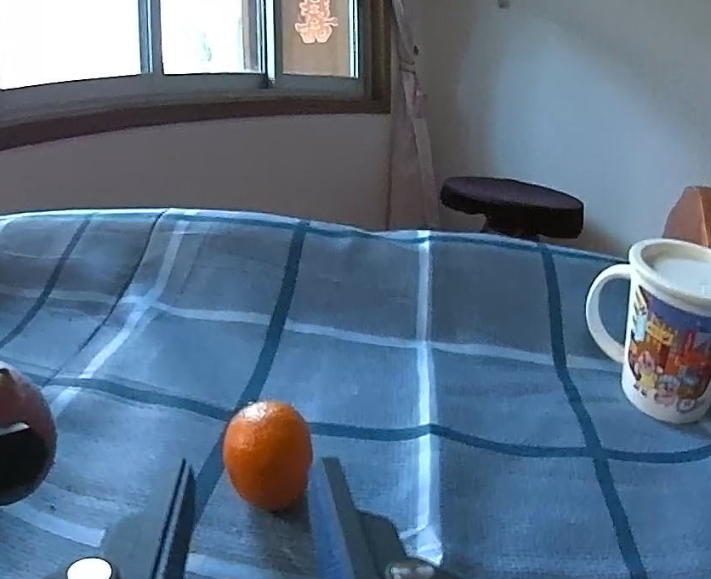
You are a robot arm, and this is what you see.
The depth of the point at (139, 223) is 441 mm.
In this image, the depth of the point at (386, 354) is roughly 349 mm.
Measured from the camera, the point at (75, 226) is 442 mm away.
The depth of the point at (399, 225) is 2577 mm.
The distance between the lens and the point at (328, 169) is 2147 mm.
